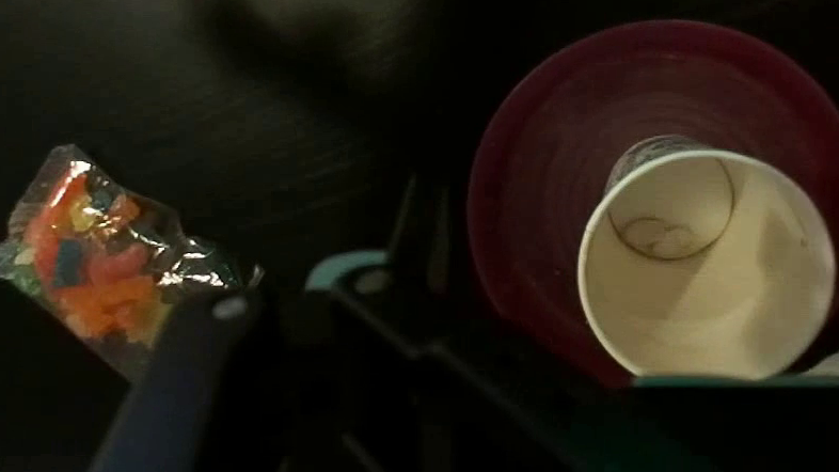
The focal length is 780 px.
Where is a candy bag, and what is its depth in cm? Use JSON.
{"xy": [96, 254], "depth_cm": 40.1}
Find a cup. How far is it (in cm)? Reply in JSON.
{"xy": [708, 247], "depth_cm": 37.6}
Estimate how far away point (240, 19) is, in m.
0.391
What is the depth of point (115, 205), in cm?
40.2
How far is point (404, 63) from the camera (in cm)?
38.7
